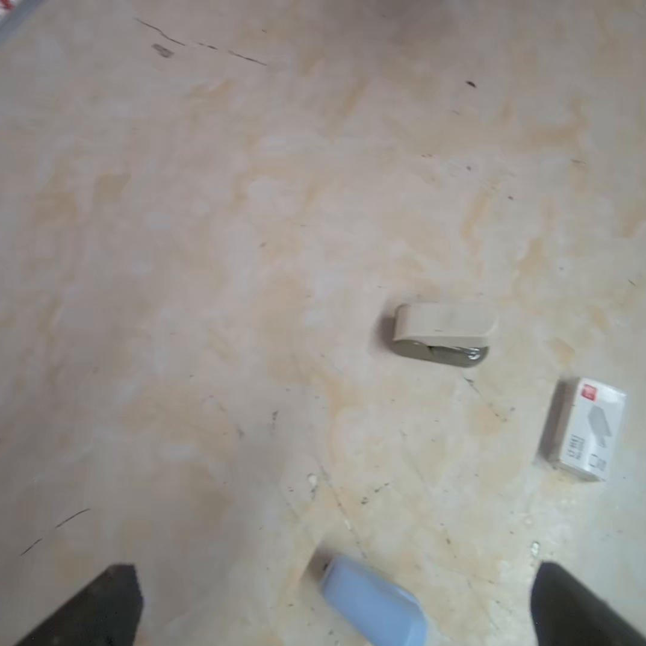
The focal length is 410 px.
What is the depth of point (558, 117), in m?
0.34
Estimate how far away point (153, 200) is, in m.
0.33
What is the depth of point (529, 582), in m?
0.25
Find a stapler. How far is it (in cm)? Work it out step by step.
Pixel: (445, 323)
Edge pixels: (395, 326), (489, 338)
Apparent span = sqrt((489 - 395)**2 + (338 - 326)**2) = 95 px
Real span ~ 5.8 cm
Distance from the camera = focal length * real span / apparent span = 410 * 5.8 / 95 = 25.0 cm
